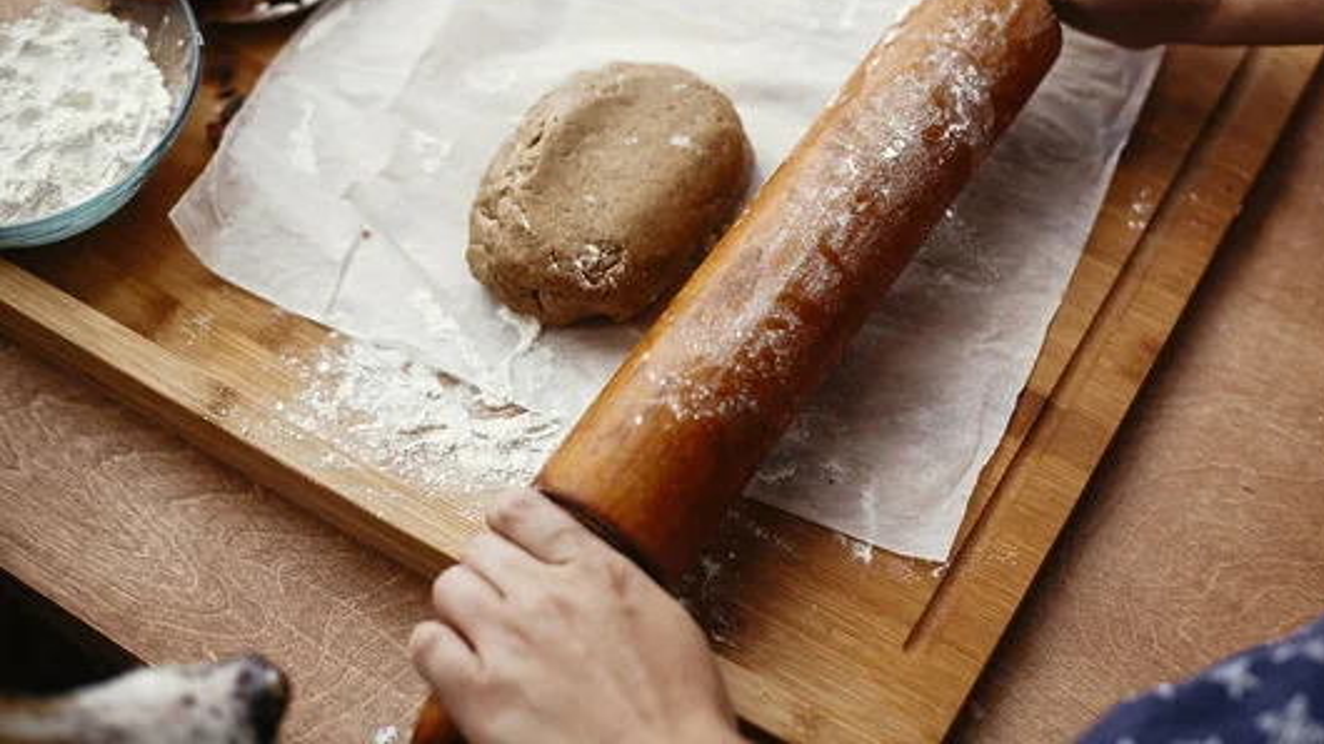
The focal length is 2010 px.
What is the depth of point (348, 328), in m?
0.788
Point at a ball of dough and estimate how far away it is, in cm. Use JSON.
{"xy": [608, 193], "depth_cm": 78.4}
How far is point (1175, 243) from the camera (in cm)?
81.1
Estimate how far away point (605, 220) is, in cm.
77.7
